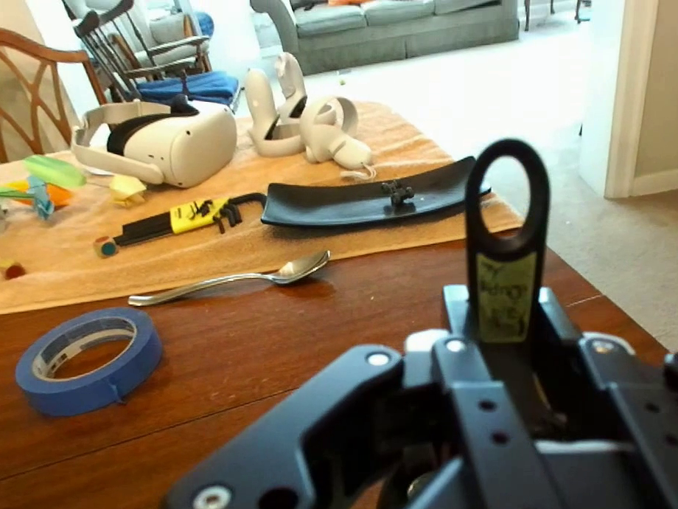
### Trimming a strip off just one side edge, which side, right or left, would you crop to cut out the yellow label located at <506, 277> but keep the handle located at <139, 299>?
Right.

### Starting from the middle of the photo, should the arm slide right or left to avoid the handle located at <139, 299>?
Right.

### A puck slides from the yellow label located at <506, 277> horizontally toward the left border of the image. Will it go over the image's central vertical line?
Yes.

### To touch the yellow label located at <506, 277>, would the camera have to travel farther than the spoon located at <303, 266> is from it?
No.

